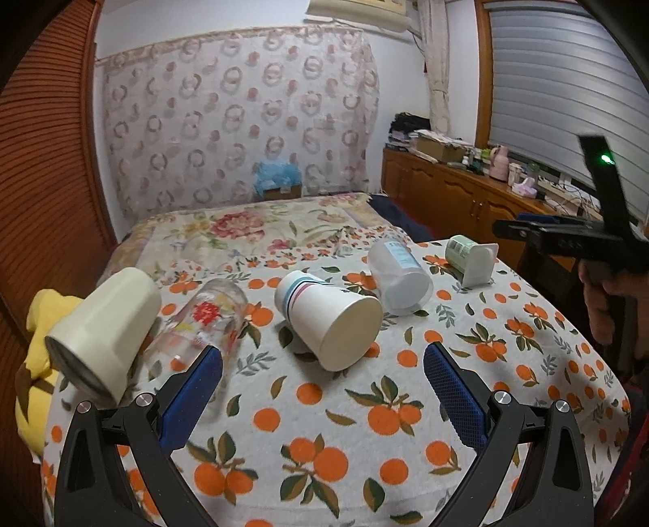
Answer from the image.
Prompt: what's the real distance the surface at (x=313, y=130) to the surface at (x=215, y=157)
Response: My estimate is 0.82 m.

Prompt: how about the surface at (x=258, y=233), is it farther than 0.6 m from the camera
Return a boolean.
Response: True

Prompt: How much further from the lens than the surface at (x=196, y=107) is the surface at (x=313, y=130)?
Response: 0.42 m more distance.

Prompt: For this image, determine the depth of the surface at (x=215, y=157).
Response: 1.68 m from the camera.

Prompt: What depth would a depth sensor at the camera report for the surface at (x=273, y=165)?
Response: Roughly 1.87 m from the viewpoint.

